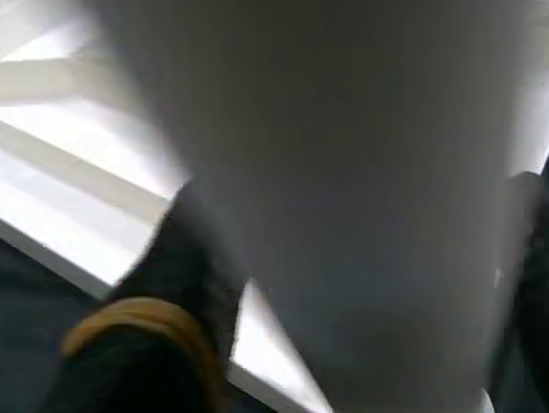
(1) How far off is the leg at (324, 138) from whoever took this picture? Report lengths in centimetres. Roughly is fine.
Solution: 6 cm
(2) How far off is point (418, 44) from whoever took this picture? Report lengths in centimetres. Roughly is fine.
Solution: 5 cm
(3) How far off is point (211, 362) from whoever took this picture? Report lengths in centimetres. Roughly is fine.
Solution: 7 cm
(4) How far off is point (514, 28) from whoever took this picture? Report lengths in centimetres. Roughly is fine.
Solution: 5 cm
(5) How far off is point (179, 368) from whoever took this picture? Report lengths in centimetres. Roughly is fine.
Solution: 6 cm
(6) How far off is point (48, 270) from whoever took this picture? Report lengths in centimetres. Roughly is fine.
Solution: 30 cm
